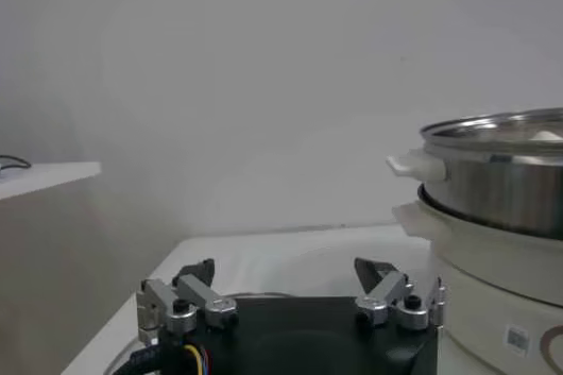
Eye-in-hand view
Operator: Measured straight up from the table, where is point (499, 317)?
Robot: Relative to the table, the height of point (499, 317) is 72 mm.
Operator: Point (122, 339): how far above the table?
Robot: Point (122, 339) is 0 mm above the table.
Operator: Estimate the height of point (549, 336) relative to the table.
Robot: Relative to the table, the height of point (549, 336) is 74 mm.
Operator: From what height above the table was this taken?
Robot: The lens's height over the table is 265 mm.
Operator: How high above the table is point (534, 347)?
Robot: Measured up from the table, point (534, 347) is at 60 mm.
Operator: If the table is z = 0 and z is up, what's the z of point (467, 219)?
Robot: Relative to the table, the height of point (467, 219) is 153 mm.
